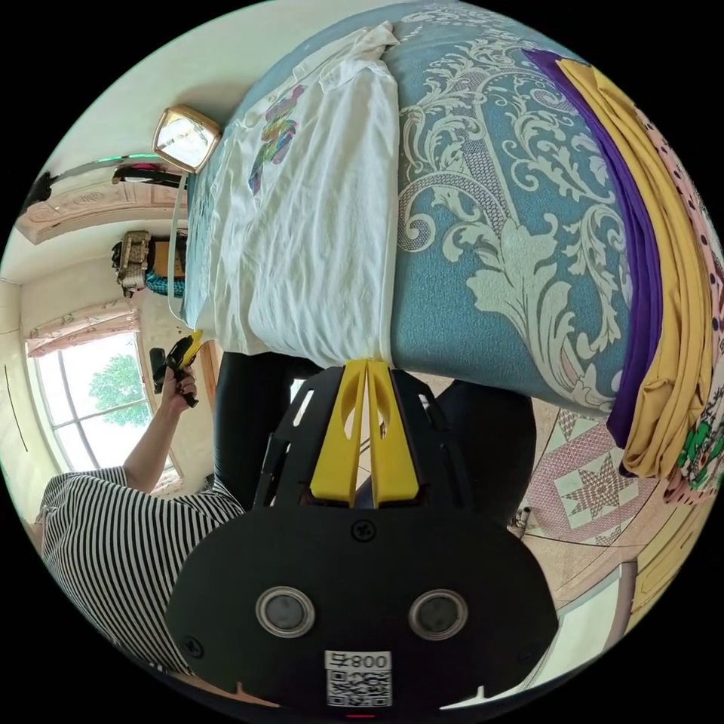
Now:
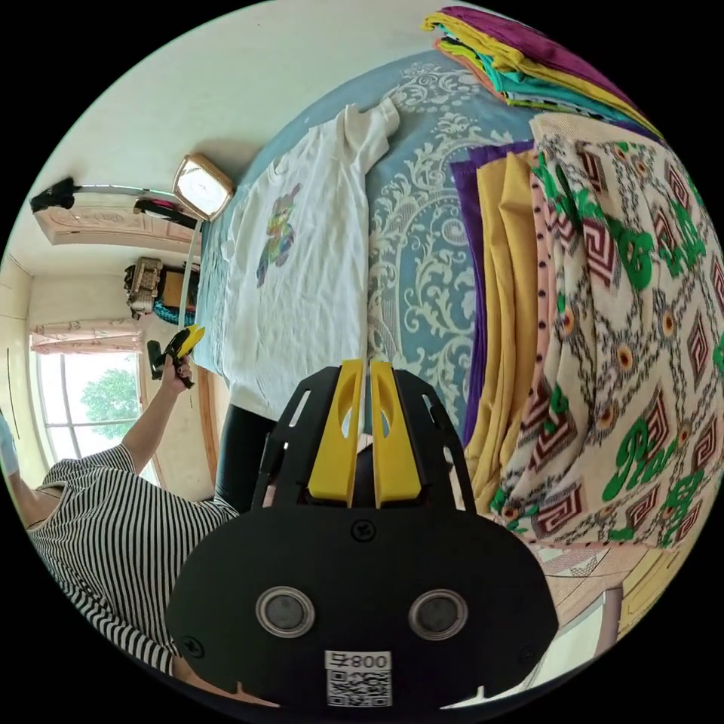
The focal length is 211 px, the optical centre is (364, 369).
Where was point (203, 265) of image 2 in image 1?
[190, 219]
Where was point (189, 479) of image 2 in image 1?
[200, 452]
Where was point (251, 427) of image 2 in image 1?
[250, 389]
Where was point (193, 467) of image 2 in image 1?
[204, 440]
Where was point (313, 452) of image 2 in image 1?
on the gripper
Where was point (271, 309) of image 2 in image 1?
[269, 216]
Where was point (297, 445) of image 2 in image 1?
on the gripper
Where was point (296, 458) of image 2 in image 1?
on the gripper
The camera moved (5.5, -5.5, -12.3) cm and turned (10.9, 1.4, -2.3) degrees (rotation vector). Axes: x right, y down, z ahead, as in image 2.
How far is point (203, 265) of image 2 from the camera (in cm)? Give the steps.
In image 1: (190, 219)
Lens distortion: too large to triangulate
Depth ~ 92.4 cm
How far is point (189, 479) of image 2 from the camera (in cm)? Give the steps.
In image 1: (200, 452)
Lens distortion: too large to triangulate
Depth ~ 246.6 cm
